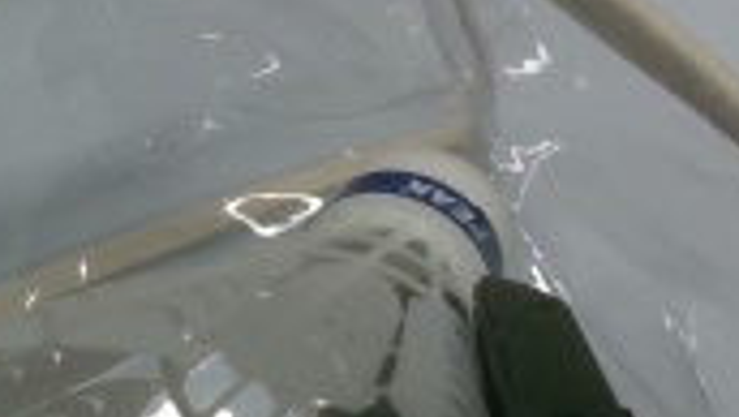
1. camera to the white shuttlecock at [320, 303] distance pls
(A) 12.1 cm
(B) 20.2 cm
(A)
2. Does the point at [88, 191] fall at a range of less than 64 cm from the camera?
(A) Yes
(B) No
(A)
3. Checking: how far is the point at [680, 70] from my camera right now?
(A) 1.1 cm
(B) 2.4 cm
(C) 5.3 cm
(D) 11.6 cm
(D)
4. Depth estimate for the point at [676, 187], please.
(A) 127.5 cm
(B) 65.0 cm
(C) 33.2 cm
(C)
